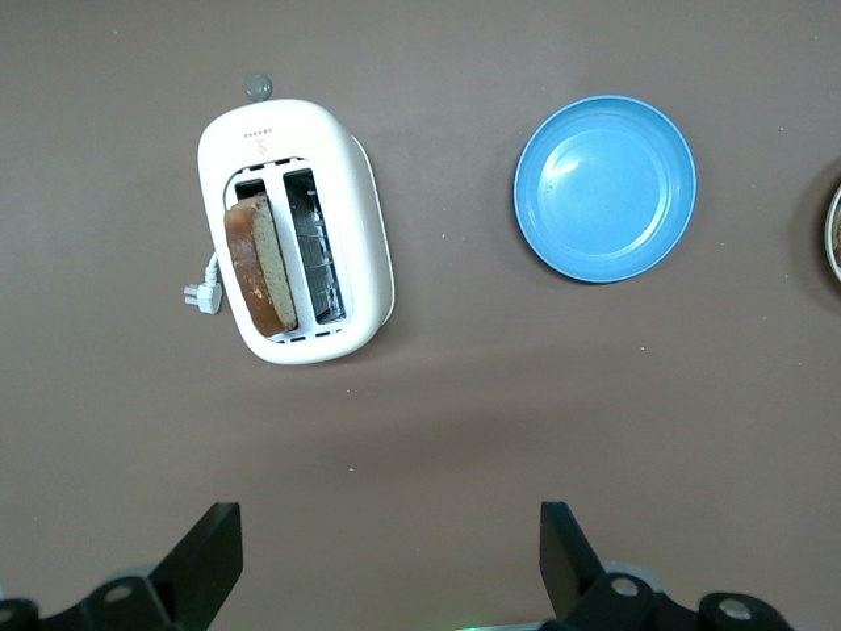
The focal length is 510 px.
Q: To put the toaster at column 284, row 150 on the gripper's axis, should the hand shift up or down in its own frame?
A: up
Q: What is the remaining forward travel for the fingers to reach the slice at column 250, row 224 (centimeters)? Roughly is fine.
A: 21 cm
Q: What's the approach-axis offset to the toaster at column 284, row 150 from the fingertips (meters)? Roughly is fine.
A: 0.27 m
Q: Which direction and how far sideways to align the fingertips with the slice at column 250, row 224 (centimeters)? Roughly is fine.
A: left by 12 cm
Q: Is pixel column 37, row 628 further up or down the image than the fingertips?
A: down
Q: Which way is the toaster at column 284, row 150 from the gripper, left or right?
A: left
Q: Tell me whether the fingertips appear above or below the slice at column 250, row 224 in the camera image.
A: below
